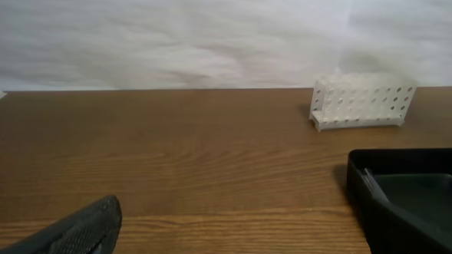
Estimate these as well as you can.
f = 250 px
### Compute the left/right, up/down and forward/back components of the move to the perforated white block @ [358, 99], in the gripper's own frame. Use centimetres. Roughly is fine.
20 right, 9 down, 35 forward

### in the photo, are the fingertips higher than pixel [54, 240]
yes

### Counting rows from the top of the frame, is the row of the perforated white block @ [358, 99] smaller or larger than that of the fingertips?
smaller

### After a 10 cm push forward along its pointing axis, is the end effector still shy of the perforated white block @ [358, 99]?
yes

